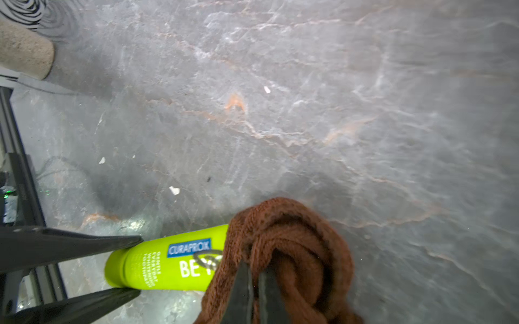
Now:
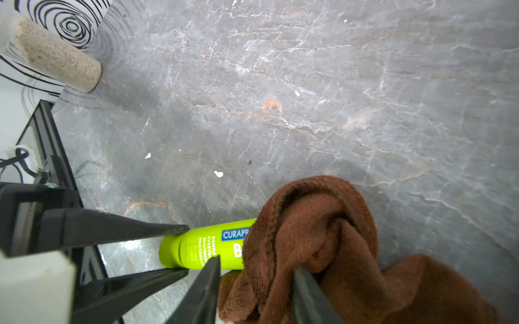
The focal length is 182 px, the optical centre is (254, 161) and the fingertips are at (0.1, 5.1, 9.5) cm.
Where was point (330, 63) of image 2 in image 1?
[310, 46]
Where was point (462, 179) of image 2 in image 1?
[486, 231]
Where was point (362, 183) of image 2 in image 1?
[344, 222]
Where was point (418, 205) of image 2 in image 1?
[417, 261]
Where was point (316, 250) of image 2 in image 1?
out of view
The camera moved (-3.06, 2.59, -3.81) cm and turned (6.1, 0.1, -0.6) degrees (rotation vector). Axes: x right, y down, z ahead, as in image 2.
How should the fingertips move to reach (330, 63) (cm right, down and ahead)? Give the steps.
Match in image 1: (310, 46)
Lens distortion: small
With the camera's turn undone = (310, 46) rotated by (-6.1, -0.1, 0.6) degrees = (307, 72)
Parallax in x = 307 − 330 = -23 px
Pixels from centre = 307 − 254 = 53 px
Depth = (focal length × move right − pixels from centre × move ahead) ÷ parallax = (182 × (-3.06) − 53 × (-3.81)) ÷ (-23) = (-556.92 − (-201.93)) ÷ (-23) = -354.99 ÷ (-23) = 15.4 cm
Right of the camera ≈ 6.4 cm
Down from the camera ≈ -7.8 cm
From the fingertips = (right, down, depth) − fingertips = (6.4, -7.8, 15.4) − (0.1, 5.1, 9.5) = (6.3, -12.9, 5.9) cm
Between the fingers? no
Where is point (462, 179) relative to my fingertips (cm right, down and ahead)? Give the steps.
Match in image 1: (486, 231)
Lens distortion: small
With the camera's turn undone = (486, 231) rotated by (-6.1, -0.1, 0.6) degrees = (496, 257)
Parallax in y = 257 − 179 = 78 px
Pixels from centre = 257 − 161 = 96 px
Depth = (focal length × move down − pixels from centre × move ahead) ÷ parallax = (182 × 2.59 − 96 × (-3.81)) ÷ 78 = (471.38 − (-365.76)) ÷ 78 = 837.14 ÷ 78 = 10.7 cm
Right of the camera = (x − centre x) × depth ÷ focal length = (462 − 254) × 10.7 ÷ 182 = 12.2 cm
Down from the camera = (y − centre y) × depth ÷ focal length = (179 − 161) × 10.7 ÷ 182 = 1.1 cm
From the fingertips = (right, down, depth) − fingertips = (12.2, 1.1, 10.7) − (0.1, 5.1, 9.5) = (12.1, -4.0, 1.2) cm
Between the fingers? no
